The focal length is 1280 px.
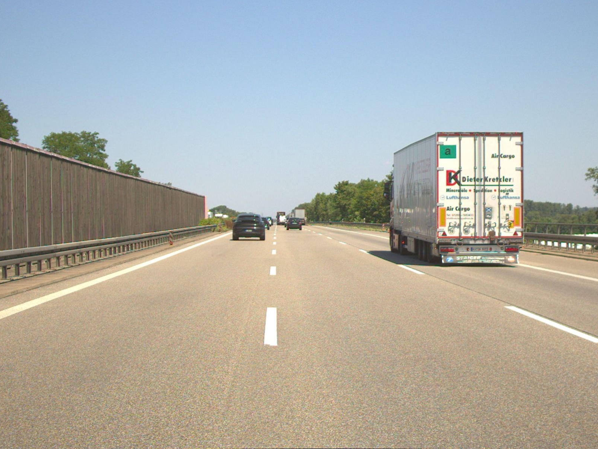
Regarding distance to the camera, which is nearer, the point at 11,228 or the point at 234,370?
the point at 234,370

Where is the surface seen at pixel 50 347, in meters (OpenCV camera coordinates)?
(-2.75, 1.36, 14.25)

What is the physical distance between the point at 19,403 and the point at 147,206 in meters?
53.5

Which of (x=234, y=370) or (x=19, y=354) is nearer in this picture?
(x=234, y=370)

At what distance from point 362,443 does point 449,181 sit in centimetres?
2914

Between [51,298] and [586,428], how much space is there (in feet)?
49.2

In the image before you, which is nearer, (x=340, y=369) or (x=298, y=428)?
(x=298, y=428)

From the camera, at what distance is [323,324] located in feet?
57.2

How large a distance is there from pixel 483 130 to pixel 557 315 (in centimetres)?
1836

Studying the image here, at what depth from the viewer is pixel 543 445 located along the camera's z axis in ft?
27.4

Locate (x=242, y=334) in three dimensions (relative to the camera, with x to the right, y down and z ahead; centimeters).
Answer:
(-70, 135, 1587)

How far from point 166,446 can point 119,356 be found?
534cm

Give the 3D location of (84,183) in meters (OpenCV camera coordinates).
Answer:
(-7.33, -1.41, 43.87)

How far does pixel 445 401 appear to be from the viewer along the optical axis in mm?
10352

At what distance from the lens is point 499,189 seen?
1444 inches

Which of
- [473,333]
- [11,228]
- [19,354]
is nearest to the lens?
[19,354]

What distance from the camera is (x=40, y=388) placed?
434 inches

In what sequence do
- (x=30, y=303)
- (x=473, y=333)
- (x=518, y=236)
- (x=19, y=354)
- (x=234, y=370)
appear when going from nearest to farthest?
(x=234, y=370) < (x=19, y=354) < (x=473, y=333) < (x=30, y=303) < (x=518, y=236)

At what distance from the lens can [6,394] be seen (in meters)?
10.7

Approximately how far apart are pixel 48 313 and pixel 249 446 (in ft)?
37.2

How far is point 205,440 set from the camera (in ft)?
27.9

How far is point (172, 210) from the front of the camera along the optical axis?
7611 cm

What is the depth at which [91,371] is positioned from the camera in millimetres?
12315
